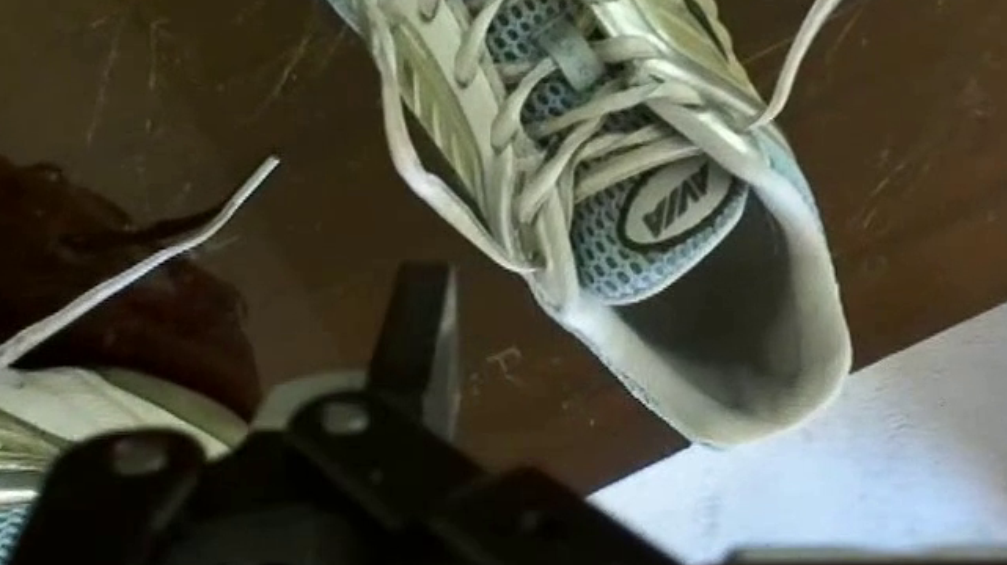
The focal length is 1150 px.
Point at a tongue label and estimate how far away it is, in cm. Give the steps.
Location: (677, 198)
Opposite edges: (630, 246), (712, 163)
Size in the image = sqrt((712 - 630)^2 + (246 - 163)^2) = 117 px
Actual size ≈ 3.0 cm
Depth = focal length * actual size / size in the image = 1150 * 3.0 / 117 = 29.5 cm
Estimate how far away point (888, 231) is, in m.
0.437
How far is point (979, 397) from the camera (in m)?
1.562
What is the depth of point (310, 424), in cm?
11.3
